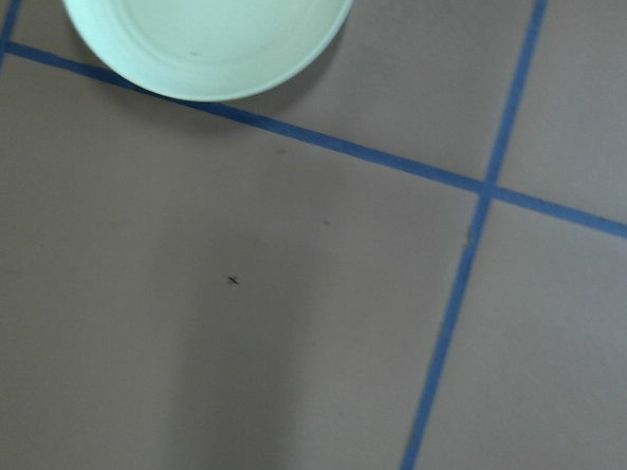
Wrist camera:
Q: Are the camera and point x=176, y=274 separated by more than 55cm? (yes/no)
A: no
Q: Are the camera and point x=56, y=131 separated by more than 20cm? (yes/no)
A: yes
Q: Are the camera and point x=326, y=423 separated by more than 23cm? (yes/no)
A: yes
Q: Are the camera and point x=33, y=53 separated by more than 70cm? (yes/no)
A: no
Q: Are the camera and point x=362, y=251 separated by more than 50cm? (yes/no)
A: no
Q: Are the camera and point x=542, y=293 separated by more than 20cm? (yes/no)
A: yes
